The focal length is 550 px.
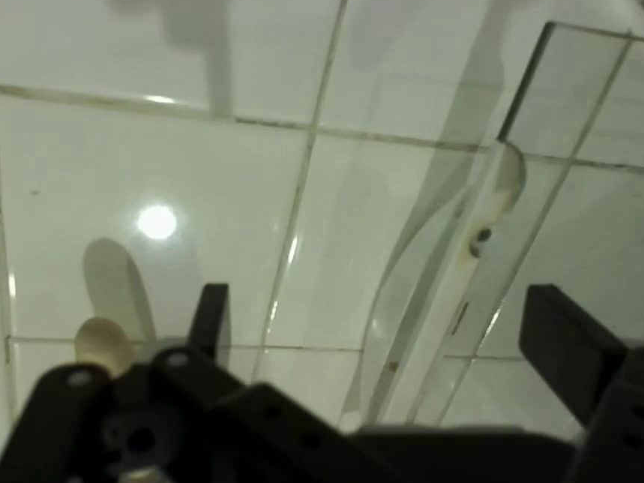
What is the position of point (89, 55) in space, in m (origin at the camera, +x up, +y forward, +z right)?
(0.061, 0.173, -0.075)

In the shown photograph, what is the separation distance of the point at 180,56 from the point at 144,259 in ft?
0.273

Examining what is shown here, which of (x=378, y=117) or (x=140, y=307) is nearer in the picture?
(x=378, y=117)

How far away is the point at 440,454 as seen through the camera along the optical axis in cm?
9.2

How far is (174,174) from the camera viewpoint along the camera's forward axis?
0.662ft

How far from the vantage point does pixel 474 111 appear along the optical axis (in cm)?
21.8

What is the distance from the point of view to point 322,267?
0.795 ft

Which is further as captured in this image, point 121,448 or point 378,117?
point 378,117

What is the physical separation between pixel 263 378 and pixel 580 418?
0.541 feet

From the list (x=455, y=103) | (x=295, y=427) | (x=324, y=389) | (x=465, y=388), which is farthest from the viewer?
(x=465, y=388)

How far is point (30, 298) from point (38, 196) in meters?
0.048

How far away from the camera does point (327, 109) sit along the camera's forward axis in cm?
20.3

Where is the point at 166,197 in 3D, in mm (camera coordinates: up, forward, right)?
(17, 206, -60)

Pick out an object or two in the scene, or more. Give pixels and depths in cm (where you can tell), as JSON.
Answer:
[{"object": "clear glass pane", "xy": [635, 250]}, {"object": "pale handle bar", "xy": [432, 340], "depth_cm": 22.5}]

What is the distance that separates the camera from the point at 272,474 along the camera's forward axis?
8.2 cm

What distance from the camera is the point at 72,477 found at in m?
0.080

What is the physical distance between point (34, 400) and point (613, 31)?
0.738 feet

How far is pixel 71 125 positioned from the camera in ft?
0.601
